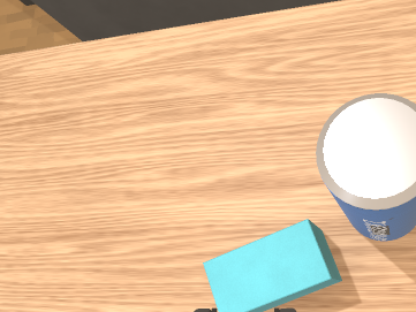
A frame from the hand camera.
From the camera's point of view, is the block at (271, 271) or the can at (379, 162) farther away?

the block

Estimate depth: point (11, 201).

43.5cm

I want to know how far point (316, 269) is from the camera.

25.2cm

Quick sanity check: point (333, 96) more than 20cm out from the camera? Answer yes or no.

yes

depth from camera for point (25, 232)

41.9cm

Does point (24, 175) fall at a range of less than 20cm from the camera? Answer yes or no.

no

